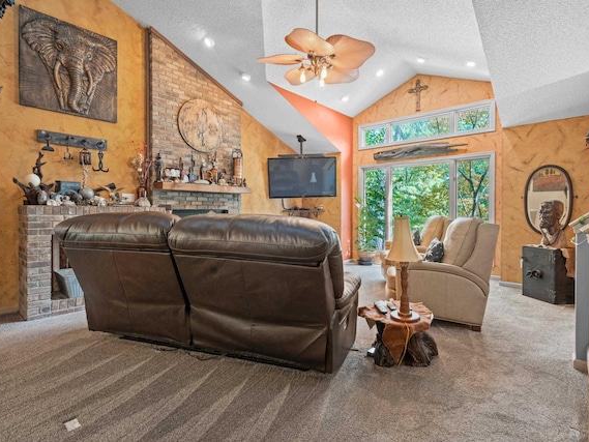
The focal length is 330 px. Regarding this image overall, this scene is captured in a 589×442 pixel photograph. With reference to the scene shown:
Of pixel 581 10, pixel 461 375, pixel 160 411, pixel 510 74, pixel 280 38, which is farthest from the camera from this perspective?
pixel 280 38

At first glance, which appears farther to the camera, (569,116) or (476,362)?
(569,116)

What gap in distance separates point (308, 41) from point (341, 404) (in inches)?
108

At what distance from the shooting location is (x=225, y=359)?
227 cm

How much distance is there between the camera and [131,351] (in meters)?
2.43

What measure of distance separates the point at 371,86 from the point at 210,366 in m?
5.55

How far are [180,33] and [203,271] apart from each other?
431 centimetres

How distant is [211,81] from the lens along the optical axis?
5.66 meters

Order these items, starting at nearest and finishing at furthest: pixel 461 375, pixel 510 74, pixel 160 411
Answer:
1. pixel 160 411
2. pixel 461 375
3. pixel 510 74

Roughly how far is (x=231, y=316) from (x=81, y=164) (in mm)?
3375

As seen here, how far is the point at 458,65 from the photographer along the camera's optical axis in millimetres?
5041

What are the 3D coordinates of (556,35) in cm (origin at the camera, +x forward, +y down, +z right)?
(302, -173, 244)

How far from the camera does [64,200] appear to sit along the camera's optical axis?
3768mm

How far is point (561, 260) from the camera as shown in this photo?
3.75 m

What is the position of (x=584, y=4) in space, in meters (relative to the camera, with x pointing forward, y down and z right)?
(2.66, -1.78, 2.39)

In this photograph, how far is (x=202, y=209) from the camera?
18.5 ft

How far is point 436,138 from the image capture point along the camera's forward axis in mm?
5877

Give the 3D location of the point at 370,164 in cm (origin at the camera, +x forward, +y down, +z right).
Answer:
(682, -119, 158)

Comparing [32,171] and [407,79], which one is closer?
[32,171]

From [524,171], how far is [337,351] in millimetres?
4181

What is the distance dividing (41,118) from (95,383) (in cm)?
340

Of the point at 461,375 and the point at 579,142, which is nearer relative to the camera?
the point at 461,375

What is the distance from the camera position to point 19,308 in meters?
3.67
